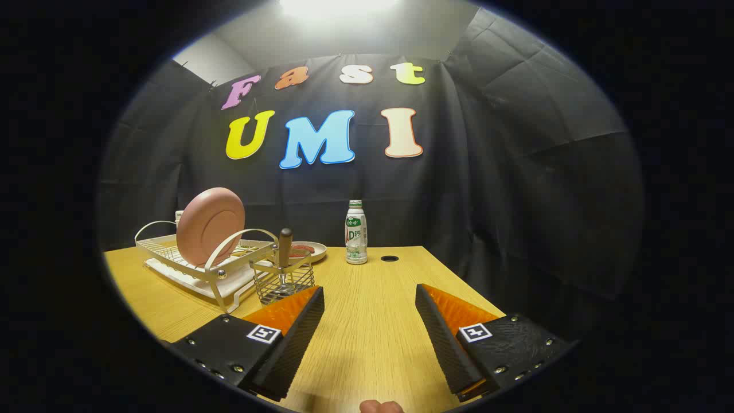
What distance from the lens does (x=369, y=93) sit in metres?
0.75

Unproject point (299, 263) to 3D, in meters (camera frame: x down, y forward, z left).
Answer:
(0.081, 0.245, 0.105)

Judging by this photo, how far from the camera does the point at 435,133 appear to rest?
2.449ft

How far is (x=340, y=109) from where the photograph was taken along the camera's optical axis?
2.436ft

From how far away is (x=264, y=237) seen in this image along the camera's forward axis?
2.445ft

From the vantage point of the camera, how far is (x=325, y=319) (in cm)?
22.2

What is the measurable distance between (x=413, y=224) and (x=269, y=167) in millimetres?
706

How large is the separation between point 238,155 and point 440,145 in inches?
38.43

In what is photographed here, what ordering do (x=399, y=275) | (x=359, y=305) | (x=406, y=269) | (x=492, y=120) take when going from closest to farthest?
(x=359, y=305) < (x=399, y=275) < (x=406, y=269) < (x=492, y=120)

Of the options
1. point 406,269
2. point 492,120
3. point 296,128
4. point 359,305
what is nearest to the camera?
point 359,305

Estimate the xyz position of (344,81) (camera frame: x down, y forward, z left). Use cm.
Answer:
(-80.2, 74.5, 15.1)

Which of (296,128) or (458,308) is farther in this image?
(296,128)

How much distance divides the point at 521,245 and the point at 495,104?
65.3 centimetres

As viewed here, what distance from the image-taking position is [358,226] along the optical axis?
19.82 inches

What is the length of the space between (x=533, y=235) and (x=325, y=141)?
89.4 centimetres

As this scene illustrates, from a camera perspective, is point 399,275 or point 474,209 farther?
point 474,209

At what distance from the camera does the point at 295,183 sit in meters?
0.75

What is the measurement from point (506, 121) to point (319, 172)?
2.656ft

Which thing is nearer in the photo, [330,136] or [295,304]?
[295,304]

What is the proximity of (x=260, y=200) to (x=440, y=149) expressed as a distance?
33.44 inches

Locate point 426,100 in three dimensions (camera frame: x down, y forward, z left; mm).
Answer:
(-656, 750, -268)

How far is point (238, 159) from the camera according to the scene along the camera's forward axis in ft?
2.39

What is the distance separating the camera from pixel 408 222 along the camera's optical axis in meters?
0.76
